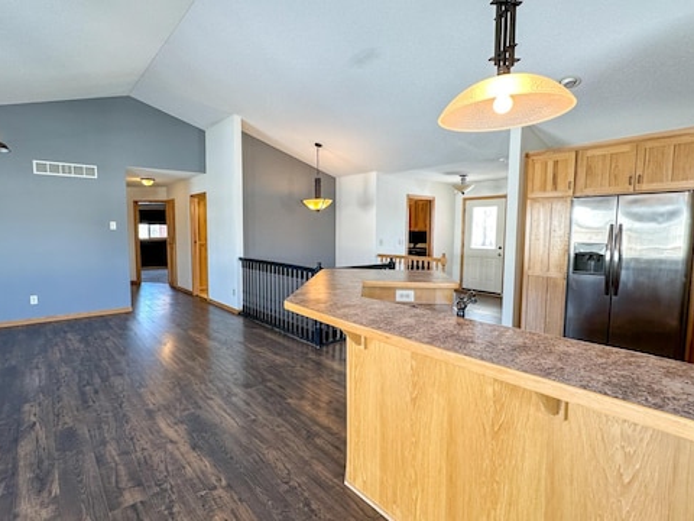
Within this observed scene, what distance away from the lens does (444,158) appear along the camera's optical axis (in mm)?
5760

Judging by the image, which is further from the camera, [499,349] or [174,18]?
[174,18]

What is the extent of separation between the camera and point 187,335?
4.67 metres

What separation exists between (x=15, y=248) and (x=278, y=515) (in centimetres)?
528

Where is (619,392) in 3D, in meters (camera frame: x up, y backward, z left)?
(-0.31, -0.96, -0.63)

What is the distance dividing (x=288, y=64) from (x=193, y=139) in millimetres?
3020

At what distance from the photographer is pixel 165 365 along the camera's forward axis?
3.65 m

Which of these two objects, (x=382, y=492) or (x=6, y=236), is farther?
(x=6, y=236)

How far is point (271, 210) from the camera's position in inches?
272

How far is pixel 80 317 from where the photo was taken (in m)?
5.37

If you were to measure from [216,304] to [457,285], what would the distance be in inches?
193

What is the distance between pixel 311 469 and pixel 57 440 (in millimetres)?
1654

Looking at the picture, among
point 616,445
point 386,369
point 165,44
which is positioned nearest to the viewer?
point 616,445

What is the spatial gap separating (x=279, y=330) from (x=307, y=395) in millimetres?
1940

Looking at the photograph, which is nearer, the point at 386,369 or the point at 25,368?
the point at 386,369

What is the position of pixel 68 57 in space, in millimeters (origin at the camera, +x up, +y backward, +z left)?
(2100, -3815, 2884)

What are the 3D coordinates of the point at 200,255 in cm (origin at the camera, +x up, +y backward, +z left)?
(10, -736, 287)

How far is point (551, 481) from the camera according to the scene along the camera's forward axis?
50.5 inches

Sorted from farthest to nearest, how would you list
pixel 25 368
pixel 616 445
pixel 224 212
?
pixel 224 212 > pixel 25 368 > pixel 616 445

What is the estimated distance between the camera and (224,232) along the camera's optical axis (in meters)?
6.01

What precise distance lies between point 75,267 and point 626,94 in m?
6.72

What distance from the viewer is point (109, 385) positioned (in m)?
3.17

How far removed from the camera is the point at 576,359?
1.17 m
